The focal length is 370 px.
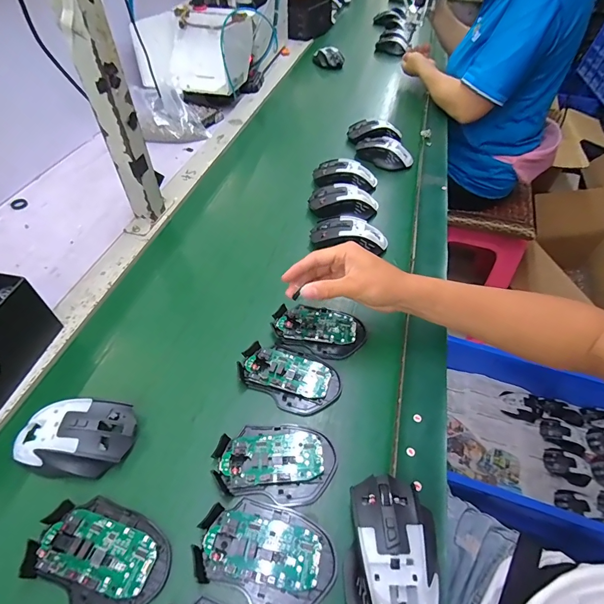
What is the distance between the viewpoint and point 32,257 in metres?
0.552

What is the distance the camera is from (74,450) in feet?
1.120

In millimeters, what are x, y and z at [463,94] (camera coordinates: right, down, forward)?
(358, -459, 811)

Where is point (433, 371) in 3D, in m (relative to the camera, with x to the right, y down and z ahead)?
(0.157, 0.083, 0.439)

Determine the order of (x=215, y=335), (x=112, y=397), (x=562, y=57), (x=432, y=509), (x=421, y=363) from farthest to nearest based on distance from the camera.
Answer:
(x=562, y=57), (x=215, y=335), (x=112, y=397), (x=421, y=363), (x=432, y=509)

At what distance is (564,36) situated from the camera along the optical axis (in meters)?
0.688

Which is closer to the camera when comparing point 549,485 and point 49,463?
point 49,463

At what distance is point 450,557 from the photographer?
443mm

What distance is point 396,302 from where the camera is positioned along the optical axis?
41.4 centimetres

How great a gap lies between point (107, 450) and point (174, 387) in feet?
0.805

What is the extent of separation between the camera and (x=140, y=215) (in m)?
0.603

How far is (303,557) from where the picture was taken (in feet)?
1.012

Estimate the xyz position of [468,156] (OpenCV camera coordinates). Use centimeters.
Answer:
(42.2, -36.8, 93.0)

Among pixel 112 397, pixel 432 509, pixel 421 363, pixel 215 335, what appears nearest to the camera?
pixel 432 509

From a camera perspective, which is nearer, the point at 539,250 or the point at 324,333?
the point at 324,333

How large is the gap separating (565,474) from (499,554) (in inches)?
23.76

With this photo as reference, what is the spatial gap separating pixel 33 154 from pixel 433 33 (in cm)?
104.1

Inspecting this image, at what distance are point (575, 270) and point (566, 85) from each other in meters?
1.157

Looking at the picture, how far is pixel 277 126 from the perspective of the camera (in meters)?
1.021

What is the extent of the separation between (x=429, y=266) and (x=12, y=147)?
2.653 ft

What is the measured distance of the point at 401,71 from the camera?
3.325 feet

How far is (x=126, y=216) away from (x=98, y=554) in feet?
1.574
